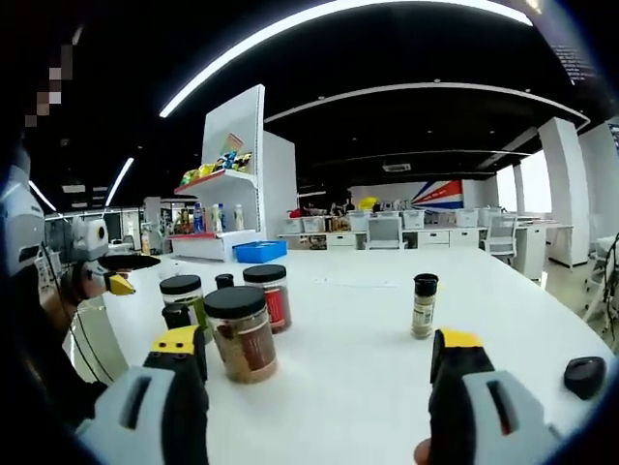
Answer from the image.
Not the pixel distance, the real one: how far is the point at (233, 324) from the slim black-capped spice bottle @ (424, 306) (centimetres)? 27.7 cm
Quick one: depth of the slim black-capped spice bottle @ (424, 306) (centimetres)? 28.1 cm
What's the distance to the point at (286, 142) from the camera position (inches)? 146.1 in
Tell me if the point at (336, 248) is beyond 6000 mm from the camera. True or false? false
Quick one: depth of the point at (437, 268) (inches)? 26.1 in
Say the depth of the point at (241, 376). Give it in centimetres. 21.1 cm
